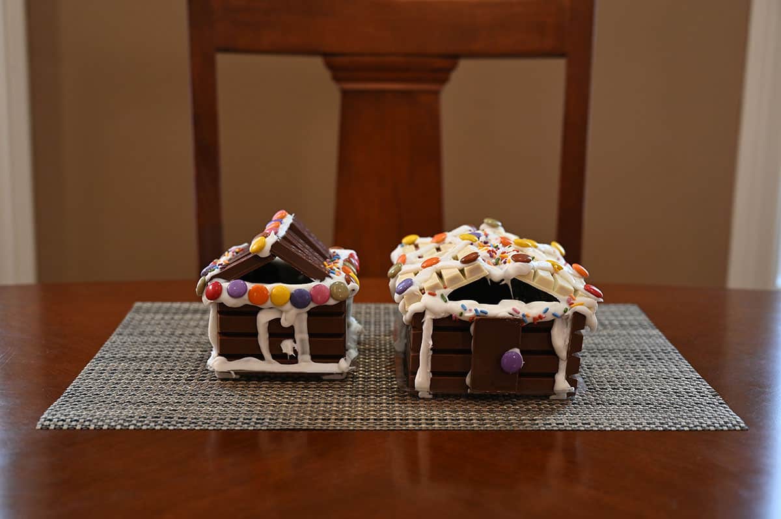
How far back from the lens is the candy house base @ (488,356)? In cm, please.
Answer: 91.3 centimetres
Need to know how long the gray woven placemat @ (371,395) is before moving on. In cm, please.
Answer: 46.2 centimetres
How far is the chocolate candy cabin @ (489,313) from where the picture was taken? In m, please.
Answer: 0.907 metres
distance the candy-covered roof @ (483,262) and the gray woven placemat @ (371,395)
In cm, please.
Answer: 11.9 centimetres
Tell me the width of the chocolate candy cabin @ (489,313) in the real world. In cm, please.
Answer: 14.0 centimetres
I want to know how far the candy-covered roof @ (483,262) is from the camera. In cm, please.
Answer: 92.0 centimetres
